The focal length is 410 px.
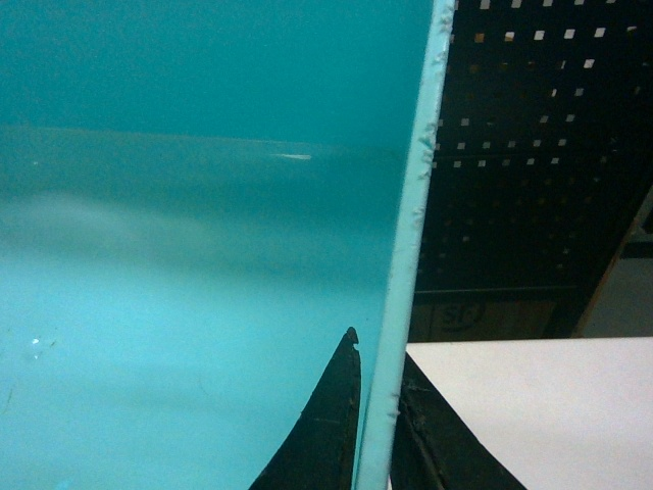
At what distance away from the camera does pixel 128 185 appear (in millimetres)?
186

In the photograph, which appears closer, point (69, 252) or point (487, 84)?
point (69, 252)

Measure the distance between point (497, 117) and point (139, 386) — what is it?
55.8cm

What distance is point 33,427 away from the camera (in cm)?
16.2

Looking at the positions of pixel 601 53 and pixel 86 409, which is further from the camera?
pixel 601 53

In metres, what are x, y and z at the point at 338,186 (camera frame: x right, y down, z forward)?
(0.003, -0.028, 0.173)

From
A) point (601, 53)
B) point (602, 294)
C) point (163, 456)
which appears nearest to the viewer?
point (163, 456)

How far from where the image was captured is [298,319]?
0.522 feet

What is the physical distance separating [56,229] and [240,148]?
0.296 ft

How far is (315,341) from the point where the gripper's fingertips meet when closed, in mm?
56

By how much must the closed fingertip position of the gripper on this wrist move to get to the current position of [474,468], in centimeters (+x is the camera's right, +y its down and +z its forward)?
(1.3, 1.1, -3.8)

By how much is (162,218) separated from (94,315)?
0.162 feet

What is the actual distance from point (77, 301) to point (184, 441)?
0.076 m

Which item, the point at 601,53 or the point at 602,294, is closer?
the point at 601,53

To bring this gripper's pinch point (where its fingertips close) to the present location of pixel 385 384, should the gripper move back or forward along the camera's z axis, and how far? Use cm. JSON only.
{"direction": "back", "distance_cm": 2.8}

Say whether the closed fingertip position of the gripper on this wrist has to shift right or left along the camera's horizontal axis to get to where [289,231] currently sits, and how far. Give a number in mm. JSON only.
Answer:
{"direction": "left", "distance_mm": 27}

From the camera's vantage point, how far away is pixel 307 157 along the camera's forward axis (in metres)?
0.179

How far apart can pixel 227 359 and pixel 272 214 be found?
62 mm

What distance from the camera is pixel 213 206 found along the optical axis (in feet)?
0.586

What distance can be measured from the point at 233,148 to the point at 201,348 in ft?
0.289

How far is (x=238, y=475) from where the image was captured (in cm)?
14.7

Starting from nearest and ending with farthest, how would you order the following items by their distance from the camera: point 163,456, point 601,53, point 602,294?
point 163,456 < point 601,53 < point 602,294

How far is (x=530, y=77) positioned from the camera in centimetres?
52.3

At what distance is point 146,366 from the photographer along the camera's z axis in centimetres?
16.4

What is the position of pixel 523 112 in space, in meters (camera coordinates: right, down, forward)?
(0.265, -0.194, 0.560)

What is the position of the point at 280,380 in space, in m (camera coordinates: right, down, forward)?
(-0.019, 0.047, 0.152)

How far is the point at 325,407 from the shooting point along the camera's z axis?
2.92 inches
